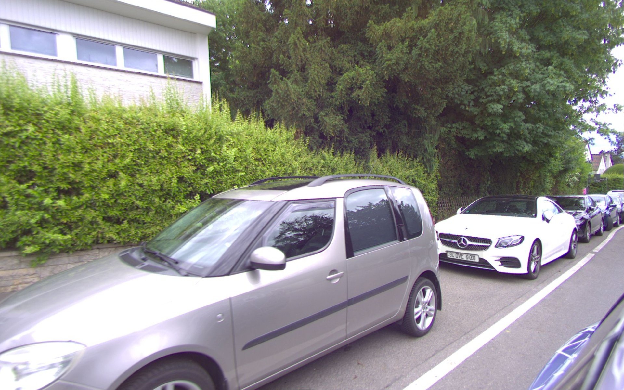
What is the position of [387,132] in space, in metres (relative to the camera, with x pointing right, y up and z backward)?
(2.24, 1.57, -9.02)

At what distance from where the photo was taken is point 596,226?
33.8 ft

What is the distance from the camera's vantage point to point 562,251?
6.69 metres

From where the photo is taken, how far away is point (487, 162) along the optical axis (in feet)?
45.7

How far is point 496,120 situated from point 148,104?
9.61 meters

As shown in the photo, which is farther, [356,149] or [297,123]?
[356,149]

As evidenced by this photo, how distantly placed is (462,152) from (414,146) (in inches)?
160

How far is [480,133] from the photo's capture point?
33.7 feet

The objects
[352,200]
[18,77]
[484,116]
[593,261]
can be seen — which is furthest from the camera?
[484,116]

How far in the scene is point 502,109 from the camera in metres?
9.57

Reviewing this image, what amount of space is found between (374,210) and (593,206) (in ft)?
36.5

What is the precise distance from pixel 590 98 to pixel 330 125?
36.1ft

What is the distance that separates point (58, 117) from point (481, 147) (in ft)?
37.2

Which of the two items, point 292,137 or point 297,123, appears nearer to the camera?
point 297,123

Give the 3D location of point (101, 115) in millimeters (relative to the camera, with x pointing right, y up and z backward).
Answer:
(-2927, 1035, -4588)

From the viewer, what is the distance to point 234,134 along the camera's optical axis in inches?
233

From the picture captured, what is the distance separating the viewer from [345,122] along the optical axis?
24.3 ft

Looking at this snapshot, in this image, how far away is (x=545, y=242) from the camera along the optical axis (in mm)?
5755

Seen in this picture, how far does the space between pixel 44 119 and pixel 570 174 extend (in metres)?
30.9

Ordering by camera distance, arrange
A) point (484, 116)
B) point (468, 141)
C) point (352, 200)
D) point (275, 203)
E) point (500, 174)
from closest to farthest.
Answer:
point (275, 203), point (352, 200), point (484, 116), point (468, 141), point (500, 174)

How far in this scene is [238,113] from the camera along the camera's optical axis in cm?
624

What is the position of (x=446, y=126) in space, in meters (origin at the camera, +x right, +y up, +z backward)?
(4.23, 1.90, -9.86)

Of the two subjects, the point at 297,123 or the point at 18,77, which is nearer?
the point at 18,77
